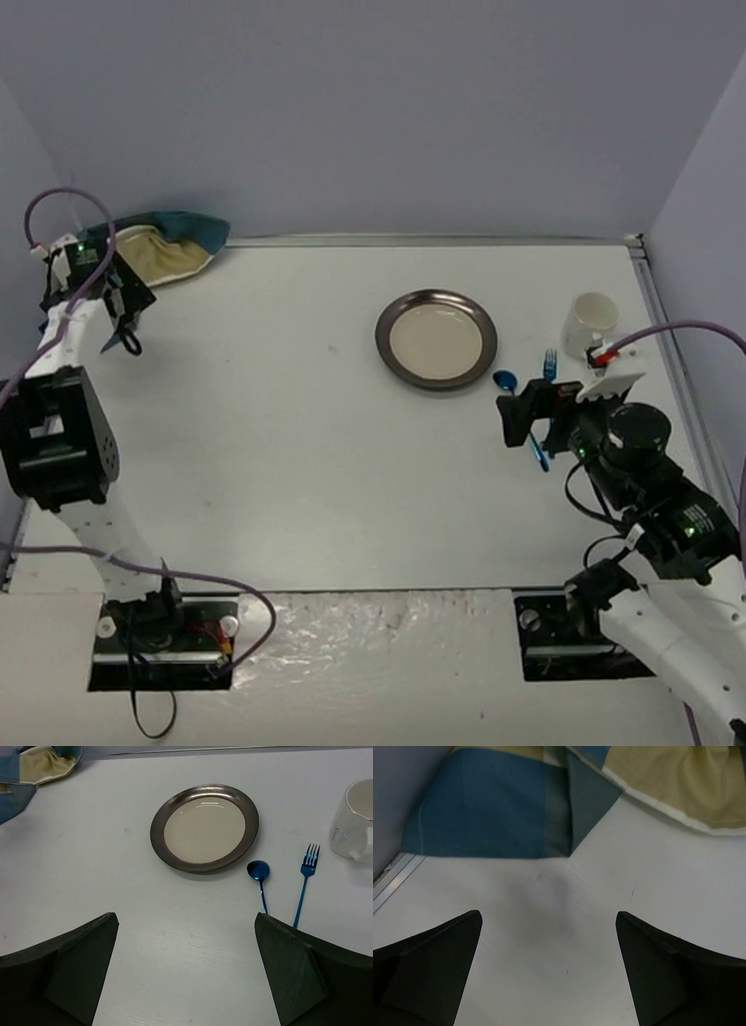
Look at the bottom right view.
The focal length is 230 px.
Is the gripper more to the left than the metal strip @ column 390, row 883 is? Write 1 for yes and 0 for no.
0
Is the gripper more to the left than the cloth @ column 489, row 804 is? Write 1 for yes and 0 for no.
0
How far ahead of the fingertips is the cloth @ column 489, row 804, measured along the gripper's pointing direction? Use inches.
4.6 in.
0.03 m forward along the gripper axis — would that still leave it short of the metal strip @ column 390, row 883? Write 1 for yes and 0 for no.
1
